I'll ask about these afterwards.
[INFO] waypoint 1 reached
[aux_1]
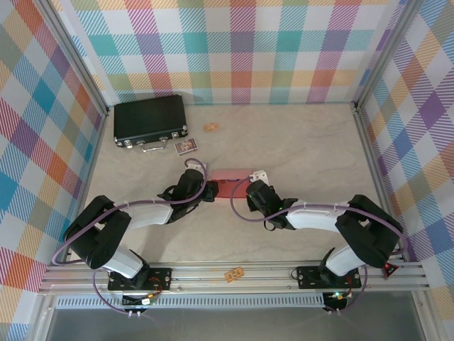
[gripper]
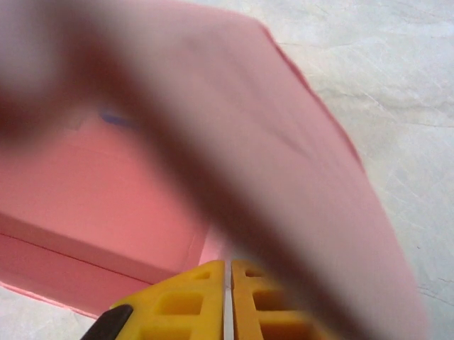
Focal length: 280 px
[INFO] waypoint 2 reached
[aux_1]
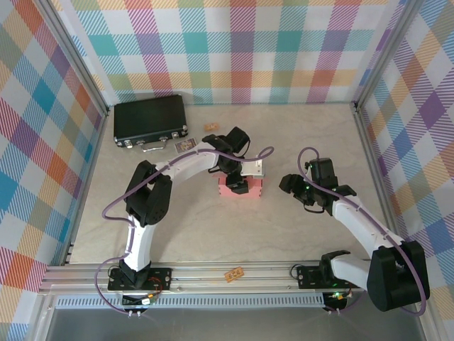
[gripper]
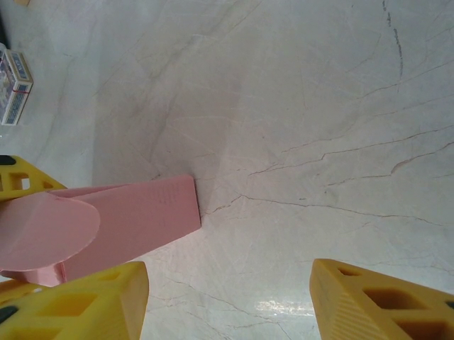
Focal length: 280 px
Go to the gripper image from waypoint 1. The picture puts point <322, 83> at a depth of 7.1 inches.
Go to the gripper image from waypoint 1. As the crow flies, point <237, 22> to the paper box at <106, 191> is 5.9 inches.
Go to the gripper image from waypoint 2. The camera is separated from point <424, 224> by 5.2 inches.
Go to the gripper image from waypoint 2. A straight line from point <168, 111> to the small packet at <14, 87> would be 10.8 inches long.
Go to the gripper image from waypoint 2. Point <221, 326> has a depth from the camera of 8.2 inches.
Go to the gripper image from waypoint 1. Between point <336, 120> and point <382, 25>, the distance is 3.7 inches.
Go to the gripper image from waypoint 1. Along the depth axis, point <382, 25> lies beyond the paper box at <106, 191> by 2.0 inches.
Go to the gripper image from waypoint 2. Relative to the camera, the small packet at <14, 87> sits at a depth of 14.3 inches.
